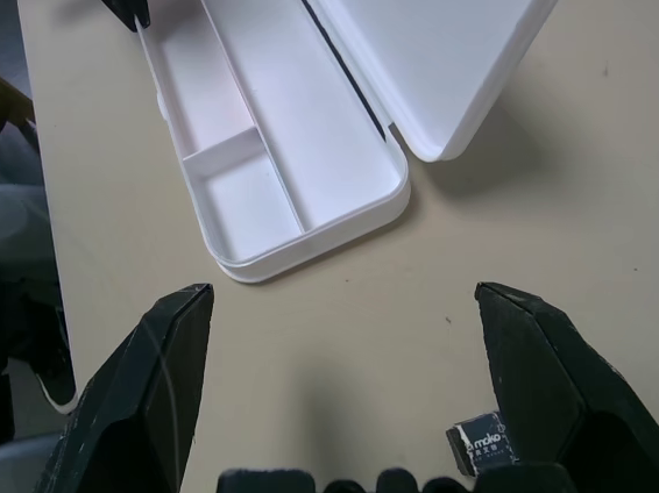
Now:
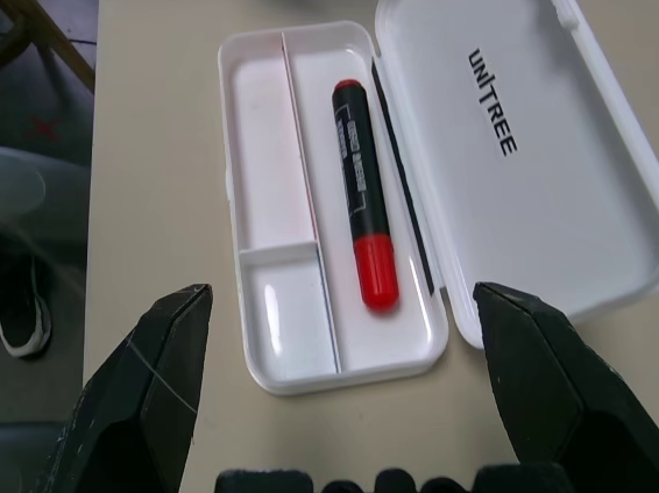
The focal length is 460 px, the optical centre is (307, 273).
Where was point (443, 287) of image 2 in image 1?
[390, 124]
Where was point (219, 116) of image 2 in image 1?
[142, 54]
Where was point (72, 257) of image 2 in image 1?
hidden
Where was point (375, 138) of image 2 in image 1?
[293, 19]
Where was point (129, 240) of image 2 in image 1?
[80, 185]
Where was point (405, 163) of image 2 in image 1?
[326, 25]
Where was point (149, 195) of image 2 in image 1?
[90, 142]
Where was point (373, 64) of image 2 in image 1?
out of view
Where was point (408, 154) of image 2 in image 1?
[326, 17]
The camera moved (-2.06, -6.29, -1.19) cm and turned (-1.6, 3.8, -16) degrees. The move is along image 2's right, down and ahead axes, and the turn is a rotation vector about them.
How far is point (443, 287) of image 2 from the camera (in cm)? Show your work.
Same point in image 1: (390, 124)
Lens distortion: small
With the camera's turn undone = (390, 124) rotated by (1.6, -3.8, 16) degrees = (399, 136)
Disparity in y = 136 - 287 = -151 px
Pixels from centre = 136 - 273 = -137 px
Depth = (focal length * move down - pixels from centre * move ahead) / disparity = (460 * (-6.29) - (-137) * (-1.19)) / (-151) = (-2893.4 - 163.03) / (-151) = -3056.43 / (-151) = 20.2 cm
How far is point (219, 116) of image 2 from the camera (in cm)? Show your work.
Same point in image 1: (142, 54)
Lens distortion: small
With the camera's turn undone = (142, 54) rotated by (1.6, -3.8, 16) degrees = (176, -10)
Disparity in y = -10 - 116 = -126 px
Pixels from centre = -10 - 273 = -283 px
Depth = (focal length * move down - pixels from centre * move ahead) / disparity = (460 * (-6.29) - (-283) * (-1.19)) / (-126) = (-2893.4 - 336.77) / (-126) = -3230.17 / (-126) = 25.6 cm
